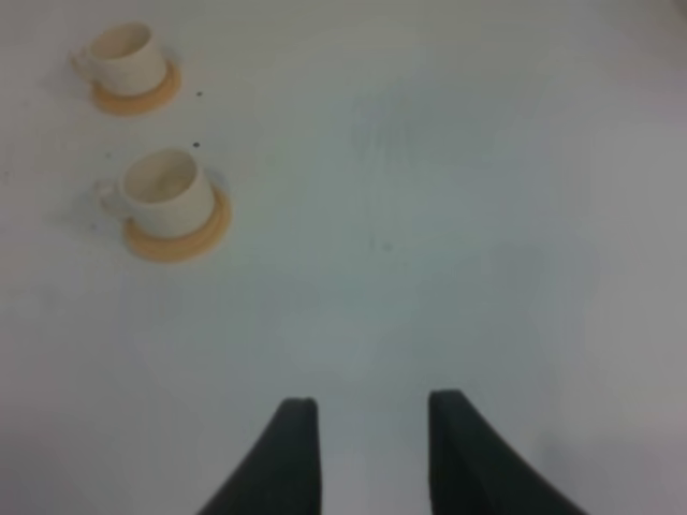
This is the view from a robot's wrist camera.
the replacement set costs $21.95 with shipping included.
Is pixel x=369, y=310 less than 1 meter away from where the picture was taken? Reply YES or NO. YES.
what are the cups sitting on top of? round tan coasters or saucers
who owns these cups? can't tell from the photo
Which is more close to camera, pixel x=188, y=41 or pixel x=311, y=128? Pixel x=311, y=128.
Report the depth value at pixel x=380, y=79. 0.572 meters.
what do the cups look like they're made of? they look like they're made of ceramic.
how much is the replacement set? the replacement set costs $21.95.
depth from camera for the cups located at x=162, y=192 0.480 meters.
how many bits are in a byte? eight bits
